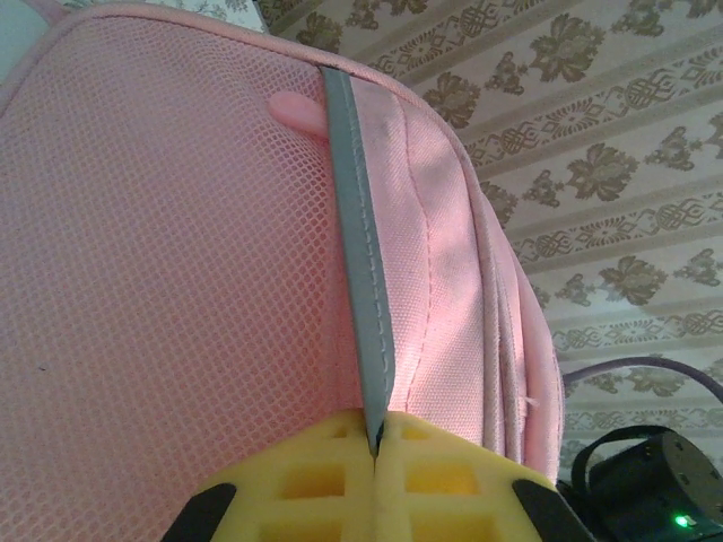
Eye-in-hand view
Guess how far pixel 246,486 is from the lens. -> 63 mm
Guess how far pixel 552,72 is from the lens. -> 479 mm
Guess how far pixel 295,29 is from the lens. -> 588 mm
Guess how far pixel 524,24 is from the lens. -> 471 mm
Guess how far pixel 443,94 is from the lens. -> 539 mm
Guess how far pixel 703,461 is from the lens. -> 278 mm
